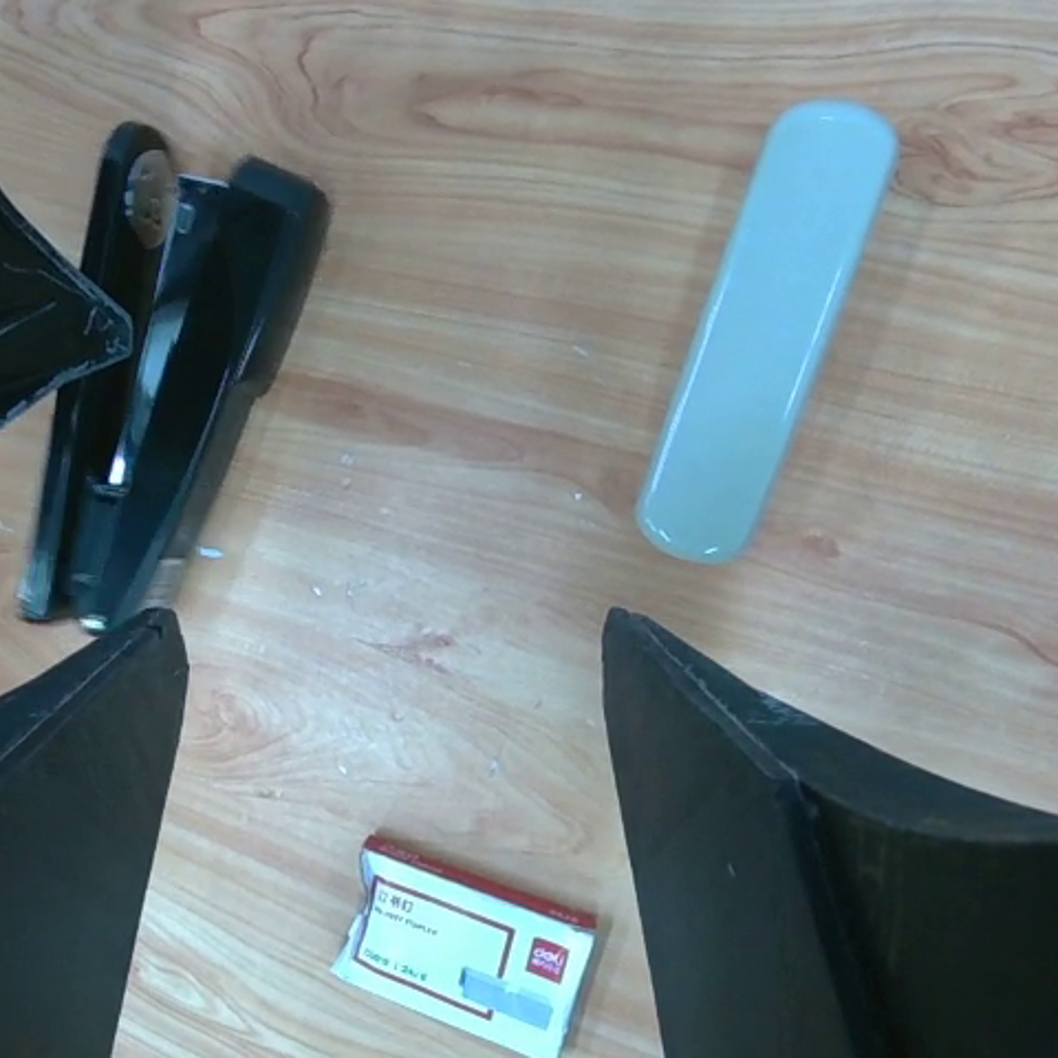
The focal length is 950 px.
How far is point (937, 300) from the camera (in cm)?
23.7
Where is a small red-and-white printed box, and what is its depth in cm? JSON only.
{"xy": [461, 948], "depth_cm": 26.0}
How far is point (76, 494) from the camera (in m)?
0.283
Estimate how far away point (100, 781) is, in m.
0.107
